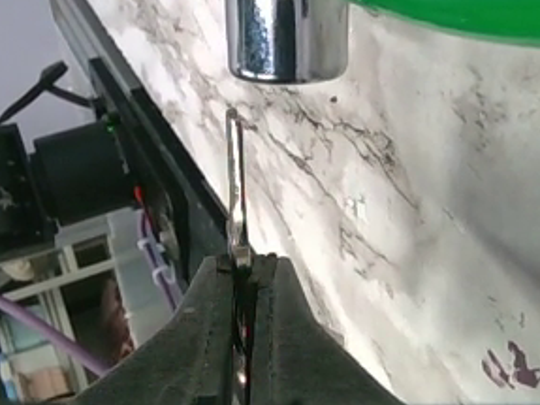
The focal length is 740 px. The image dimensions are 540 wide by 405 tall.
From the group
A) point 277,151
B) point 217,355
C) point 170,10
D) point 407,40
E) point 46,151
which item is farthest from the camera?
point 46,151

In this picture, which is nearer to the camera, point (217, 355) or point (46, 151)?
point (217, 355)

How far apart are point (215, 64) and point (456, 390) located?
0.159m

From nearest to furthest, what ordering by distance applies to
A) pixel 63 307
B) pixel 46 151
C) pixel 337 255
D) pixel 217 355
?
pixel 217 355 < pixel 337 255 < pixel 46 151 < pixel 63 307

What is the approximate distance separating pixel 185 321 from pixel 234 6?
54 millimetres

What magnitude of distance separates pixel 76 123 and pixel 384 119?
480 millimetres

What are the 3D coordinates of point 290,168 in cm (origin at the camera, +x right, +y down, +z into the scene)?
(0.7, -1.1, 24.3)

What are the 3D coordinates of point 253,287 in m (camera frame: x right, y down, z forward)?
(-0.003, 0.014, 0.124)

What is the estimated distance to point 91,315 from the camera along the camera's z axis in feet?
9.898

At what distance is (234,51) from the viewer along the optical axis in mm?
128

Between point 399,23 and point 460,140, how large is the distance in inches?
1.11

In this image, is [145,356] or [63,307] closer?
[145,356]

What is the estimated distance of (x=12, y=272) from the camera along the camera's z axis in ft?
8.557

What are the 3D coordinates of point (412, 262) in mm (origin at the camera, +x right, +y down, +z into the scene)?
(36, 15, 184)

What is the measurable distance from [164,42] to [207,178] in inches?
2.69

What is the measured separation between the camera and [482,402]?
0.567 feet

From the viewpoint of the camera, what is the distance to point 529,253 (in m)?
0.137

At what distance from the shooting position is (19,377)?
2.513 metres

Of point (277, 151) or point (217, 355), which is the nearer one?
point (217, 355)

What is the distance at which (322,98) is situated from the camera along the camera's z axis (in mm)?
202

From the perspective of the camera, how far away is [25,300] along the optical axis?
109.95 inches

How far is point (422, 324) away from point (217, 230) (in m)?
0.184

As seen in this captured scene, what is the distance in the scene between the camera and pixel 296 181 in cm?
24.3
